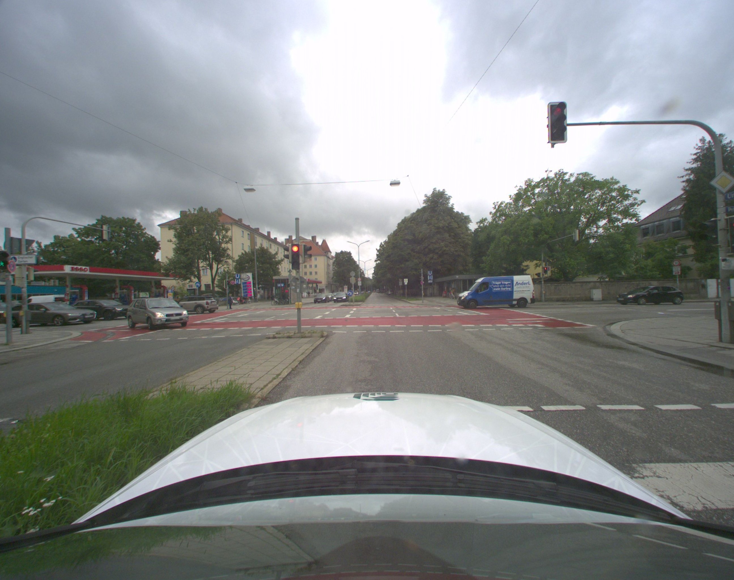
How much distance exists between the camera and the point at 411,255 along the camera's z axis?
49912 mm

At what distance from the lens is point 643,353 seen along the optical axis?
6.24 m

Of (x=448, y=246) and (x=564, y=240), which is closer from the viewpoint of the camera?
(x=564, y=240)

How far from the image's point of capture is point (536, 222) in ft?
79.1

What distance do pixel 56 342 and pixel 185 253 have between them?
29118mm

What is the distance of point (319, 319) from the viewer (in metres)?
15.6

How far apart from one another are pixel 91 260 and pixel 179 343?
70.4 m

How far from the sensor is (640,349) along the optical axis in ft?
21.9

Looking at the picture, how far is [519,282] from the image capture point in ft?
68.0

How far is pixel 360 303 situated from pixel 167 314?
805 inches

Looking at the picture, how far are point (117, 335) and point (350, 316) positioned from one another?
10922mm

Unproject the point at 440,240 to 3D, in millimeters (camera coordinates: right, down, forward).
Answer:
(11592, -8034, 46547)

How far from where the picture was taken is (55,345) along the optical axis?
9.59 meters

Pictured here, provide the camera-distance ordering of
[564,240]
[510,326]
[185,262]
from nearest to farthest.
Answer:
[510,326]
[564,240]
[185,262]

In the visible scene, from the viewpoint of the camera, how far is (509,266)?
90.4ft

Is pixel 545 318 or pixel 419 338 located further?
pixel 545 318

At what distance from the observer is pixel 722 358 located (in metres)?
5.58

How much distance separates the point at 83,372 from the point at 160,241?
215 ft

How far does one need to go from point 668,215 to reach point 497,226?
2959 centimetres

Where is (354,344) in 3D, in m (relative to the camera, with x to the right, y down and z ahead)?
(-0.49, 1.58, 7.81)

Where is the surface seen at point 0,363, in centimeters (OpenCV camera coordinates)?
(-968, 194, 715)

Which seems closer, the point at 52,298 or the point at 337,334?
the point at 337,334

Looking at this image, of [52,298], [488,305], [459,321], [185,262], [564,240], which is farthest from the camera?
[52,298]
